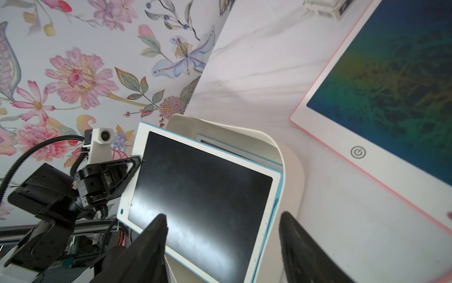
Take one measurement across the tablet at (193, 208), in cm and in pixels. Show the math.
True size ≈ 18.2 cm
Endpoints: (176, 259), (214, 147)
Apparent size = sqrt((214 - 176)^2 + (259 - 147)^2) = 118 px
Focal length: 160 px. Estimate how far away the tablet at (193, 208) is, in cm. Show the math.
Depth = focal length * true size / apparent size = 160 * 18.2 / 118 = 24.7 cm
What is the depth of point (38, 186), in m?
0.28
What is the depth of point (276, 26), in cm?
31.3
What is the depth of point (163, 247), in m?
0.09
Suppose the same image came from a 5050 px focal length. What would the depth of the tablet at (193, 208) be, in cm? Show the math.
Depth = focal length * true size / apparent size = 5050 * 18.2 / 118 = 778.9 cm
